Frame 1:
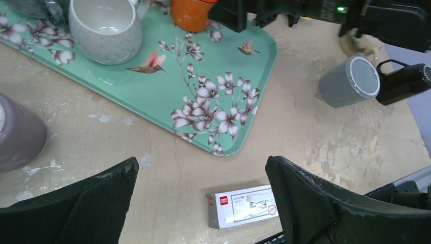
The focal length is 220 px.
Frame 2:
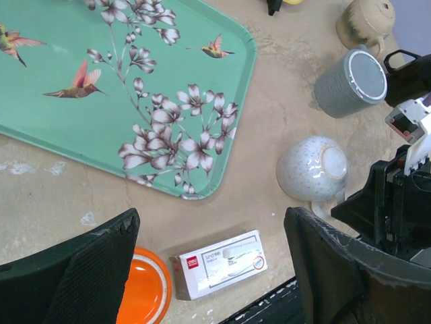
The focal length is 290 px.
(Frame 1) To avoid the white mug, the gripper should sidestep right.
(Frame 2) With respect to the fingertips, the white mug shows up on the right side of the frame.
